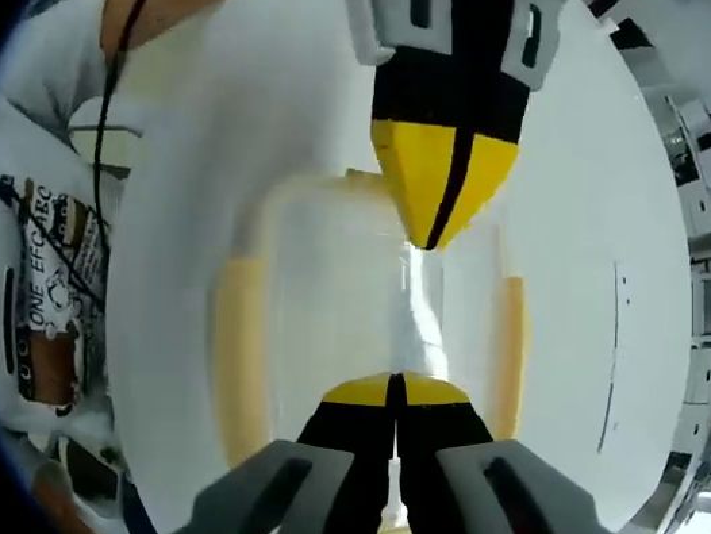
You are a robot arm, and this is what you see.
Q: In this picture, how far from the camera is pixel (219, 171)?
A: 20.0 cm
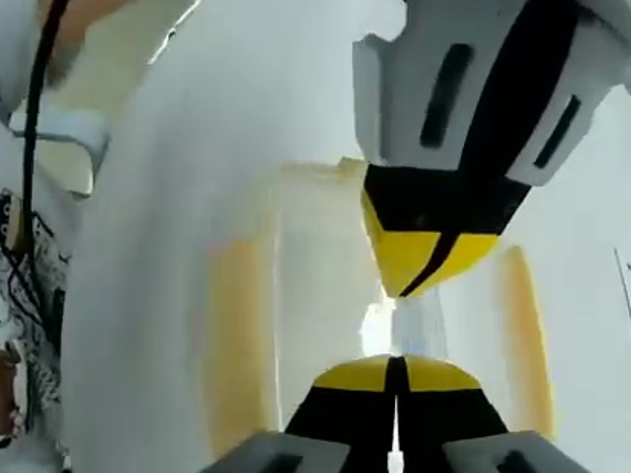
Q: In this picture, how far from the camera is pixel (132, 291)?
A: 19.3 cm
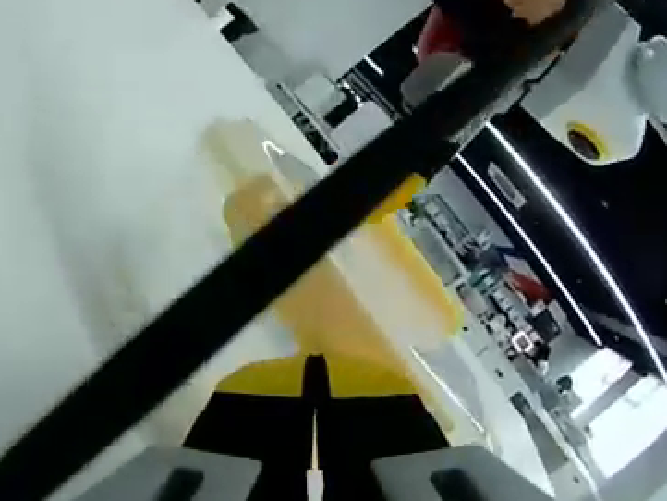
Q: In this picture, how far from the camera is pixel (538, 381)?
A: 381.6 cm
